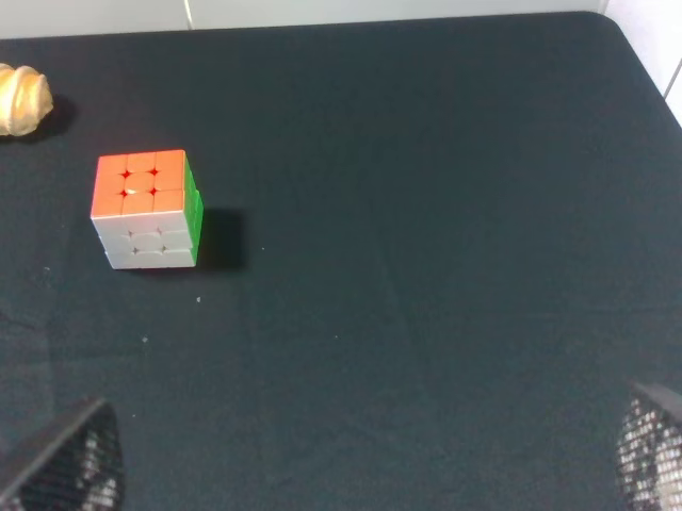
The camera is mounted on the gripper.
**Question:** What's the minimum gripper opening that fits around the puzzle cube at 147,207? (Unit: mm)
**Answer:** Approx. 78 mm

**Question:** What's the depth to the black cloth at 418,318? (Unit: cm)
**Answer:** Approx. 42.8 cm

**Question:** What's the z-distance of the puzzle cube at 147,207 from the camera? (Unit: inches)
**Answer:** Approx. 16.0 in

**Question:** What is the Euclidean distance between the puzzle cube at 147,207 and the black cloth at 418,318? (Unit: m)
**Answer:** Approx. 0.187 m

